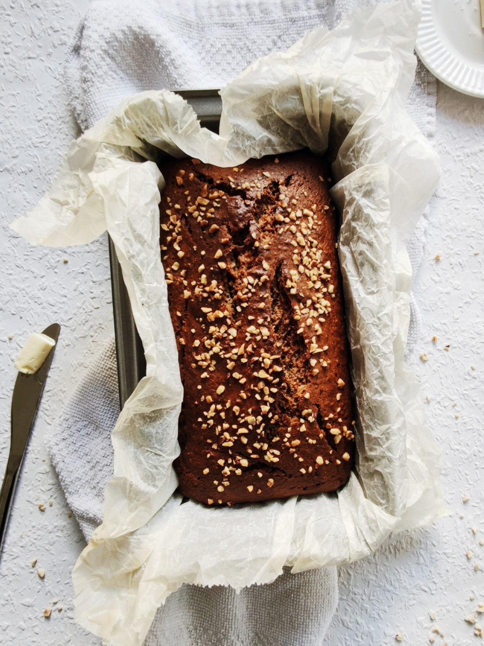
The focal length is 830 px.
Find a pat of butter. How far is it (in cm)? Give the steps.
Location: (34, 353)
Endpoints: (20, 371), (46, 334)
Size in the image = sqrt((46 - 20)**2 + (371 - 334)**2) = 45 px
True size ~ 3.0 cm
Depth = focal length * true size / size in the image = 830 * 3.0 / 45 = 55.3 cm
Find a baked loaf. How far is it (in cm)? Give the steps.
Location: (258, 327)
Endpoints: (245, 164), (268, 498)
Size in the image = sqrt((268 - 245)**2 + (498 - 164)**2) = 335 px
True size ~ 20.1 cm
Depth = focal length * true size / size in the image = 830 * 20.1 / 335 = 49.8 cm
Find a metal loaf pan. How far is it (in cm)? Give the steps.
Location: (119, 291)
Endpoints: (119, 402), (205, 89)
Size in the image = sqrt((205 - 119)**2 + (402 - 89)**2) = 325 px
True size ~ 19.9 cm
Depth = focal length * true size / size in the image = 830 * 19.9 / 325 = 50.8 cm
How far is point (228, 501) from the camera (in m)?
0.515
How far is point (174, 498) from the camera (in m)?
0.524
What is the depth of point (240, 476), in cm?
50.6
